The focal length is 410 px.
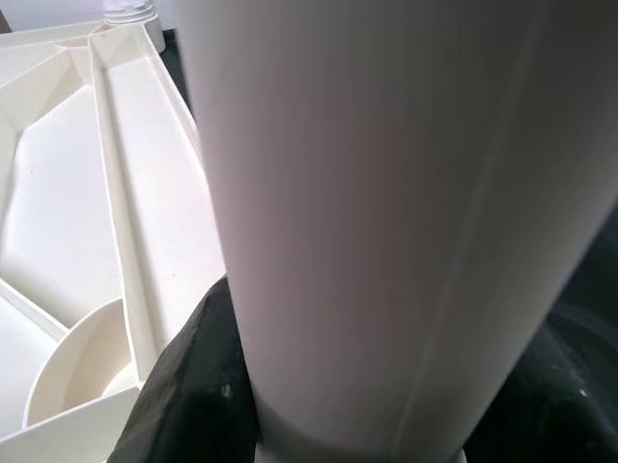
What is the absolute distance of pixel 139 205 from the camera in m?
0.209

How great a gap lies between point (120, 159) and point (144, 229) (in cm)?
7.8

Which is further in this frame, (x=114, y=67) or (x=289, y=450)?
(x=114, y=67)

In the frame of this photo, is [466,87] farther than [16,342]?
No

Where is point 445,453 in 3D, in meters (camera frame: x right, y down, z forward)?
(0.021, 0.033, 0.060)

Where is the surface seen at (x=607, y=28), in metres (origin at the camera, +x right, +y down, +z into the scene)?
(0.028, -0.019, 0.037)

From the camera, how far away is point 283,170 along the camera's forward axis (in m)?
0.047

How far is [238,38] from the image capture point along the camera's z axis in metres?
0.042

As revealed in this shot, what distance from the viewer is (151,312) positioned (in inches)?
6.00

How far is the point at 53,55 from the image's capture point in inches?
14.67

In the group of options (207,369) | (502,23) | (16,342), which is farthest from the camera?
(16,342)

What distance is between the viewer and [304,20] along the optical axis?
1.54 inches

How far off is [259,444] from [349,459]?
0.016 metres

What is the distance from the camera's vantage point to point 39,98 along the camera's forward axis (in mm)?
343

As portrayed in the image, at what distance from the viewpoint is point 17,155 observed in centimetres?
28.9

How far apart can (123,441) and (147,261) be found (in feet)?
0.415

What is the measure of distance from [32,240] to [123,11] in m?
0.298
